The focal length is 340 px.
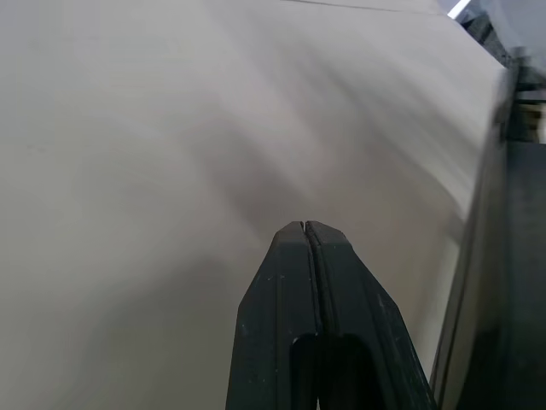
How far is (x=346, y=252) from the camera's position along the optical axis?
0.073 m

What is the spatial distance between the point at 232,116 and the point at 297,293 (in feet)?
0.379

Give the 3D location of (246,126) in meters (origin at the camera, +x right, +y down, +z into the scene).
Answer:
(-0.013, -0.038, 0.161)

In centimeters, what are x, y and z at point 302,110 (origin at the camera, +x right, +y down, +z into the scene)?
(1.7, -5.6, 19.3)

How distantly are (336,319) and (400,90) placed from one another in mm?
267

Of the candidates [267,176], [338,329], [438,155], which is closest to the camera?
[338,329]

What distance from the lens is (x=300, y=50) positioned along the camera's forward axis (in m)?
0.233

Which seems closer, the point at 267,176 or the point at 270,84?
the point at 267,176

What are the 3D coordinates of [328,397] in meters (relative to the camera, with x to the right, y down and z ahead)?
(0.011, 0.036, 0.063)

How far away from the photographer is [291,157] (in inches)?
6.49

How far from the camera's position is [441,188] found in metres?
0.217

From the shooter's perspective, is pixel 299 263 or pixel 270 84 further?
pixel 270 84

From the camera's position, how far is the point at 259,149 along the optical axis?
0.515 feet

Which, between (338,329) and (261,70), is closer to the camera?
(338,329)

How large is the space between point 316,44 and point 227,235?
0.192m

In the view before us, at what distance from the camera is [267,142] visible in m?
0.162

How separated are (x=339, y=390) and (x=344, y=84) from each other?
0.704 ft

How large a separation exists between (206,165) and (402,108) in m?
0.190

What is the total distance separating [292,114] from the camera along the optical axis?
0.608 feet

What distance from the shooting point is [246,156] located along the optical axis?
5.89 inches

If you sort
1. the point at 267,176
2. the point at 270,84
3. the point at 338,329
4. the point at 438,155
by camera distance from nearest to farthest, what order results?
the point at 338,329 < the point at 267,176 < the point at 270,84 < the point at 438,155

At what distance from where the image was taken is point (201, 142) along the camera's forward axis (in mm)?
141

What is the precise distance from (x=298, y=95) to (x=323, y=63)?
0.058 m
